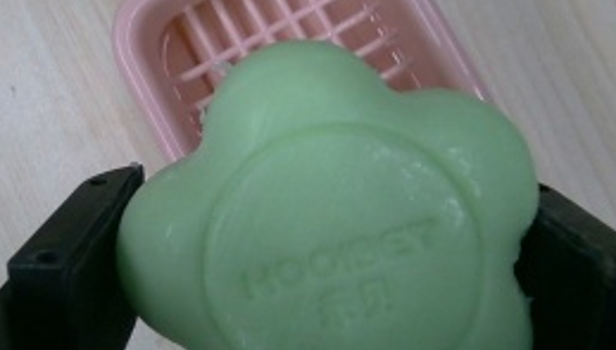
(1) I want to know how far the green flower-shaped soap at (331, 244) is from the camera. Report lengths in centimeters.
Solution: 6.8 centimeters
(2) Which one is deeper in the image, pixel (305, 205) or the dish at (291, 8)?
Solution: The dish at (291, 8)
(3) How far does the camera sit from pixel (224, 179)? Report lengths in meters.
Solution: 0.068 meters
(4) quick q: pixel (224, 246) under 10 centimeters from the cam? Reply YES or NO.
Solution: YES
